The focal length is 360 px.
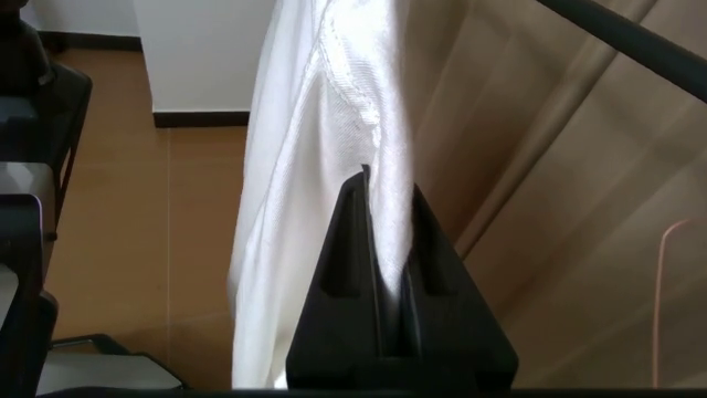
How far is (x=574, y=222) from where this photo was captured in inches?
25.18

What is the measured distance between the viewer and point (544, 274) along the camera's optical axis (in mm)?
717

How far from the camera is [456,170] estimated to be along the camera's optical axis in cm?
91.1

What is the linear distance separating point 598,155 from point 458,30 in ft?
1.420

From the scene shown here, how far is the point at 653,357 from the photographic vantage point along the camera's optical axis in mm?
549

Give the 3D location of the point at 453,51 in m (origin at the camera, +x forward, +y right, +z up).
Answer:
(0.854, 0.246, 0.359)

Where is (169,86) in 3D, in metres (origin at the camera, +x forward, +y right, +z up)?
(1.464, -0.756, 0.470)

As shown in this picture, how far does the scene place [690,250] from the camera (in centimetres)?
48.5

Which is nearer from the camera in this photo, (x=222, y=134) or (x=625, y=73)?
(x=625, y=73)

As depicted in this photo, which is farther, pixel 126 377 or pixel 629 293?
pixel 126 377

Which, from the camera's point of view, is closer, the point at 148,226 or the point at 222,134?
the point at 148,226

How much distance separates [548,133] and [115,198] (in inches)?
54.85

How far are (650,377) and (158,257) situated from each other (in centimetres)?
129.1

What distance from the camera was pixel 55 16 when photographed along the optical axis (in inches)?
65.22

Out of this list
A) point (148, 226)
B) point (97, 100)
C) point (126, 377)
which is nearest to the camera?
point (126, 377)

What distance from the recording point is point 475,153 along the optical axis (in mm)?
845

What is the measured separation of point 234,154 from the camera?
1598 mm

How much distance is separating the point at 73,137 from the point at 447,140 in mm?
776

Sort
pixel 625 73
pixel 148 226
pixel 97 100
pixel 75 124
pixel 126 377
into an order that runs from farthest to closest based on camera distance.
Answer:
pixel 97 100 → pixel 148 226 → pixel 126 377 → pixel 625 73 → pixel 75 124

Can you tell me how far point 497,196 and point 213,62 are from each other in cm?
122.9

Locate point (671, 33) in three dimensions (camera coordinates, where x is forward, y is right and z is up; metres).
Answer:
(0.476, 0.434, 0.226)

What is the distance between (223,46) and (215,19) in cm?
10.7

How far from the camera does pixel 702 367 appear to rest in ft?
1.616
